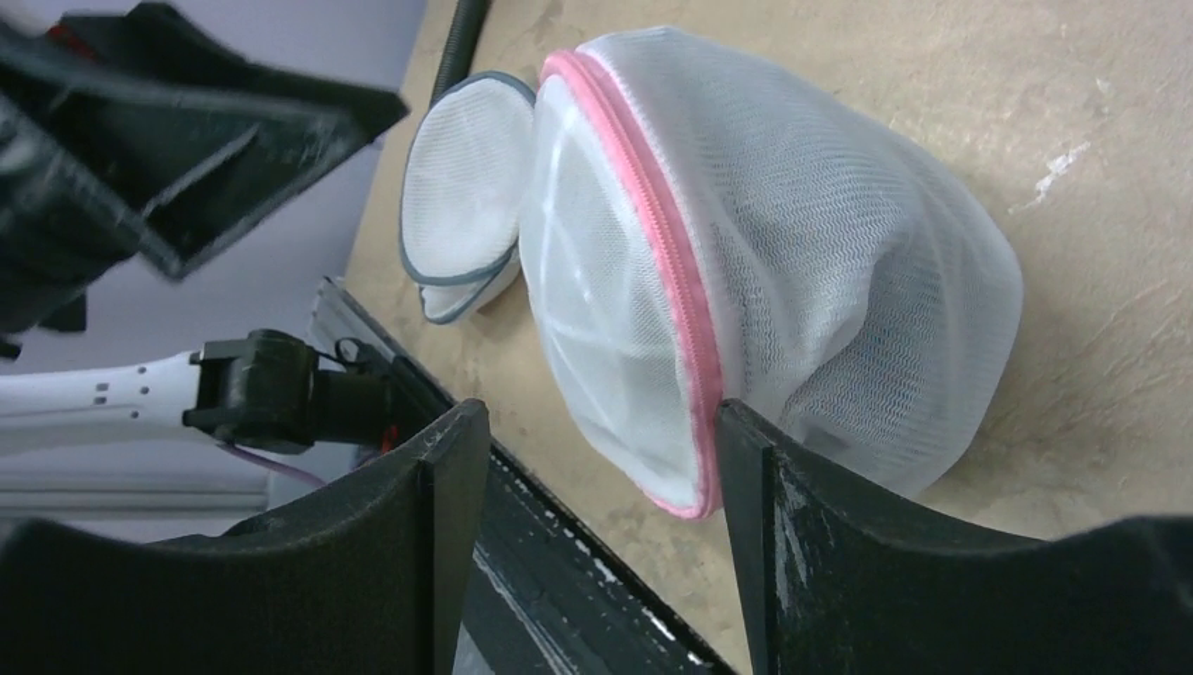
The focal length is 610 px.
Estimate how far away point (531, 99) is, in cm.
40.9
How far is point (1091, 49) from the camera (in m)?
0.207
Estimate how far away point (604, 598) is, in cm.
32.8
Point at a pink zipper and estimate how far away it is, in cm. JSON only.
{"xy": [594, 87], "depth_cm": 15.2}
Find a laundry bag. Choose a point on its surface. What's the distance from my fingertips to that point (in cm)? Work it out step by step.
Where the fingertips would meet: at (601, 410), depth ≈ 15.0 cm
Laundry bag: at (768, 263), depth ≈ 14.4 cm
Forward = object depth − fingertip depth = 14.4 − 15.0 = -0.6 cm
Right of the fingertips ≈ 4.0 cm
Down from the fingertips ≈ -3.5 cm
Straight-line distance = √(forward² + right² + down²) = √((-0.6)² + 4.0² + (-3.5)²) = 5.3 cm
